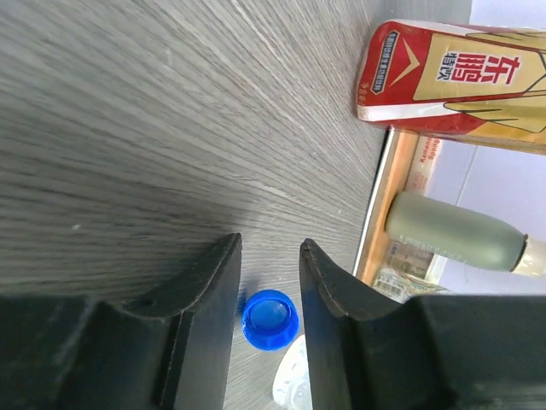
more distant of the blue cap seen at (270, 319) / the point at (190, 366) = blue cap seen at (270, 319)
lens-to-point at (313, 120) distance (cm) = 18.4
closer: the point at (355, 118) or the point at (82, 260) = point at (82, 260)
